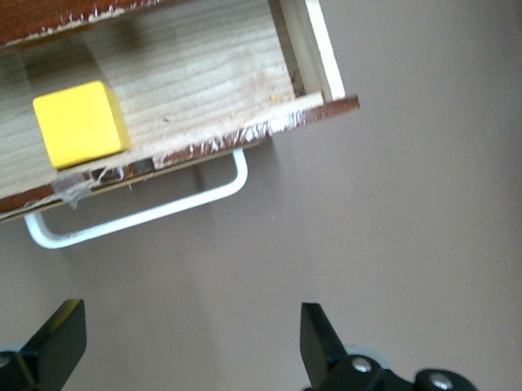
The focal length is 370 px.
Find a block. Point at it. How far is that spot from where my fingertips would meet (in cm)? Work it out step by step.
Where the fingertips would meet: at (196, 311), depth ≈ 16.4 cm
Block: at (83, 123), depth ≈ 25.4 cm
Ahead = object depth - fingertip depth = 25.4 - 16.4 = 9.0 cm
Right of the fingertips ≈ -8.5 cm
Down from the fingertips ≈ -9.7 cm
Total distance = sqrt(ahead^2 + right^2 + down^2) = sqrt(9.0^2 + (-8.5)^2 + (-9.7)^2) = 15.7 cm
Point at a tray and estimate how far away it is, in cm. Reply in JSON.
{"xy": [200, 73], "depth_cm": 30.9}
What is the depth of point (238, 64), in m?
0.31
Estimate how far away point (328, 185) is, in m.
0.44
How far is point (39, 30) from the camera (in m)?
0.21
